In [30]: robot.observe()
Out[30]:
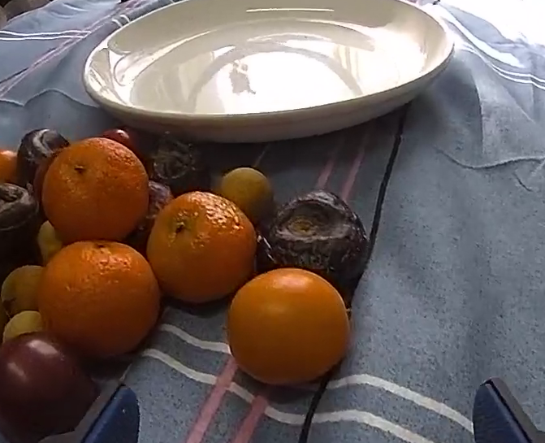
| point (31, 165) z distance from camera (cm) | 24.0 |
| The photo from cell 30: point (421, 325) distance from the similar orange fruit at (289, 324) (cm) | 4.9 |
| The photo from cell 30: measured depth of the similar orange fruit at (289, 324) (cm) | 14.8 |
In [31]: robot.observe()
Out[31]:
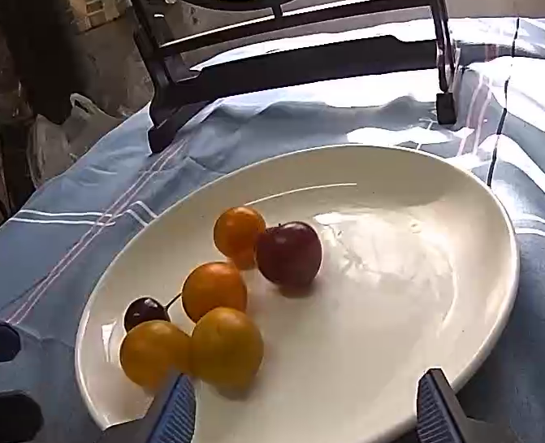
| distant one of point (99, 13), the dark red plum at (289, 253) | point (99, 13) |
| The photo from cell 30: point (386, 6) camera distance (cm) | 38.5 |
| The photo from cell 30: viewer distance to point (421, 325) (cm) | 16.5 |
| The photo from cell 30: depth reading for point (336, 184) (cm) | 24.7 |
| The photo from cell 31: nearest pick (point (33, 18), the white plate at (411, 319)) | white plate at (411, 319) |
